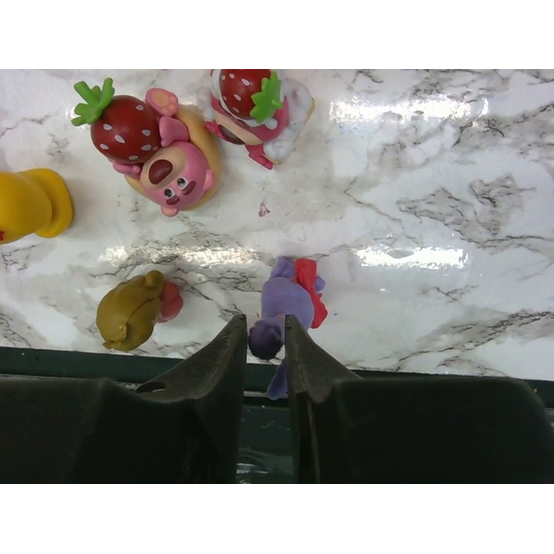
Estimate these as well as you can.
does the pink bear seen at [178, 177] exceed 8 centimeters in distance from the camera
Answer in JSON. {"answer": true}
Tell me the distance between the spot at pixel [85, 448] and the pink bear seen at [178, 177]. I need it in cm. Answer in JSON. {"answer_cm": 15.7}
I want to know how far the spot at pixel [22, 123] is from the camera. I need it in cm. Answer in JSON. {"answer_cm": 20.1}
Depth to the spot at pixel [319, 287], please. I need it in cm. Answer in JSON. {"answer_cm": 20.8}
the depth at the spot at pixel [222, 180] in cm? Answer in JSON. {"answer_cm": 20.3}
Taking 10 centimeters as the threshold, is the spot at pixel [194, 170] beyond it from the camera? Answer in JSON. {"answer": true}
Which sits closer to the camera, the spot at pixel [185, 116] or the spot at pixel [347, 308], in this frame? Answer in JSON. {"answer": "spot at pixel [185, 116]"}
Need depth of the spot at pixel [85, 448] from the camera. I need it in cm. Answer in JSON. {"answer_cm": 3.2}
